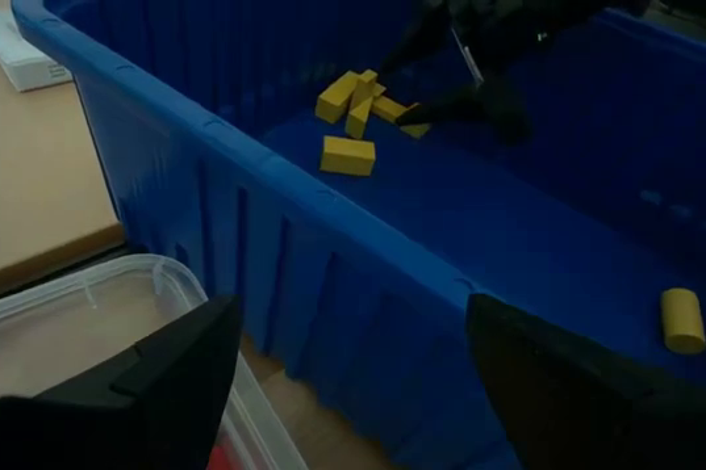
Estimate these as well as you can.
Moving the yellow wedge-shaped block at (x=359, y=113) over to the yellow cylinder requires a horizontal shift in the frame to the right.
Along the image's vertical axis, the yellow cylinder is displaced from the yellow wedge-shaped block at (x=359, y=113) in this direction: down.
